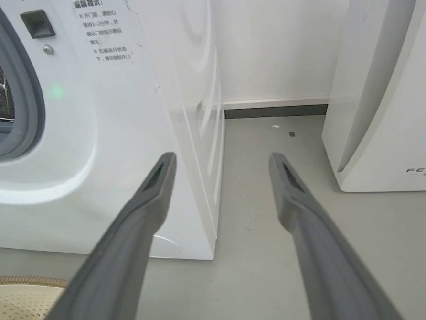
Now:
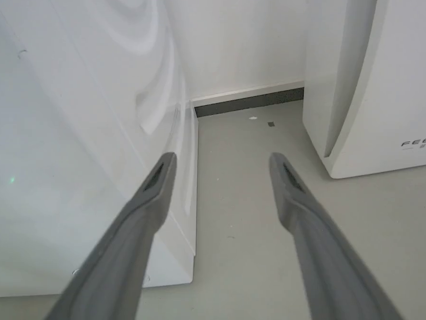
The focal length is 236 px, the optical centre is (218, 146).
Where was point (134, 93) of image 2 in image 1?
[195, 105]
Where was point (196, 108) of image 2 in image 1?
[225, 110]
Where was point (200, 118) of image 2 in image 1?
[227, 120]
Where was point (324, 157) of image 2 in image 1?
[337, 171]
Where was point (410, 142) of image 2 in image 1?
[415, 169]
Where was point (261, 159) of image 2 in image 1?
hidden
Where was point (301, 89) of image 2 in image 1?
[325, 105]
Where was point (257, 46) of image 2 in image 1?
[290, 63]
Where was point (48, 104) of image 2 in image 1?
[162, 119]
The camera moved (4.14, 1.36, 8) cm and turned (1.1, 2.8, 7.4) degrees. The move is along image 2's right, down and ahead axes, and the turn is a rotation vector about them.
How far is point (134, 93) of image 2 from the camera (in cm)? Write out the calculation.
Match in image 1: (195, 105)
Lens distortion: small
With the camera's turn undone = (195, 105) rotated by (-1.1, -2.8, -7.4) degrees = (179, 113)
Shift in x = 179 − 134 = 45 px
Pixels from centre = 179 − 218 = -39 px
Depth = (focal length × move right − pixels from centre × move ahead) / shift = (236 × 4.14 − (-39) × 8) / 45 = (977.04 − (-312)) / 45 = 1289.04 / 45 = 28.6 cm
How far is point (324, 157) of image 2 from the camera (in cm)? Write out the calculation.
Match in image 1: (337, 171)
Lens distortion: small
With the camera's turn undone = (337, 171) rotated by (-1.1, -2.8, -7.4) degrees = (326, 160)
Shift in y = 160 − 157 = 3 px, too small to triangulate
Estimated depth ≈ 51.1 cm
